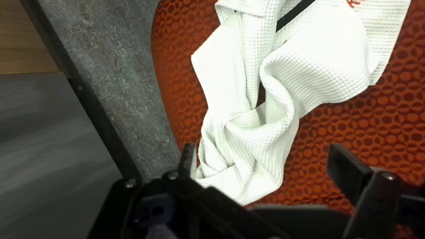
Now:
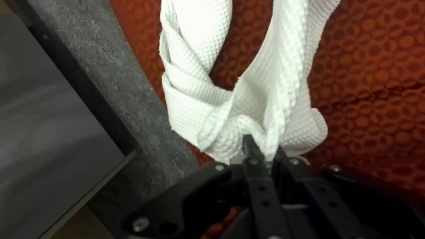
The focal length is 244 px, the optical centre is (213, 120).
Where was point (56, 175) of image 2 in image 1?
[78, 218]
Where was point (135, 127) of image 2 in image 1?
[147, 172]
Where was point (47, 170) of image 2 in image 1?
[72, 213]
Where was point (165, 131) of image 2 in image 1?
hidden
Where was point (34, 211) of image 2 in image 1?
out of view
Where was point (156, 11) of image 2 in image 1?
[200, 124]
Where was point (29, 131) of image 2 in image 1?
[61, 176]
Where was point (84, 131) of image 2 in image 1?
[105, 177]
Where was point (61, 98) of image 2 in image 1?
[89, 146]
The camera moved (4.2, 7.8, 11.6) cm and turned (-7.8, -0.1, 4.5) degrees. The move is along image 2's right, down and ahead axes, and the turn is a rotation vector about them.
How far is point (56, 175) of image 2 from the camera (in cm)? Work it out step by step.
In image 1: (78, 218)
Lens distortion: small
With the camera's turn undone = (78, 218) rotated by (7.8, 0.1, -4.5) degrees = (91, 191)
Shift in x = 91 − 56 = 35 px
Pixels from centre = 91 − 213 = -122 px
Depth = (focal length × move right − pixels from centre × move ahead) ÷ shift = (244 × 4.2 − (-122) × 11.6) ÷ 35 = (1024.8 − (-1415.2)) ÷ 35 = 2440 ÷ 35 = 69.7 cm
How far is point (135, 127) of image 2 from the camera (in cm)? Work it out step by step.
In image 1: (147, 172)
Lens distortion: small
With the camera's turn undone = (147, 172) rotated by (7.8, 0.1, -4.5) degrees = (152, 143)
Shift in x = 152 − 135 = 17 px
Pixels from centre = 152 − 213 = -61 px
Depth = (focal length × move right − pixels from centre × move ahead) ÷ shift = (244 × 4.2 − (-61) × 11.6) ÷ 17 = (1024.8 − (-707.6)) ÷ 17 = 1732.4 ÷ 17 = 101.9 cm
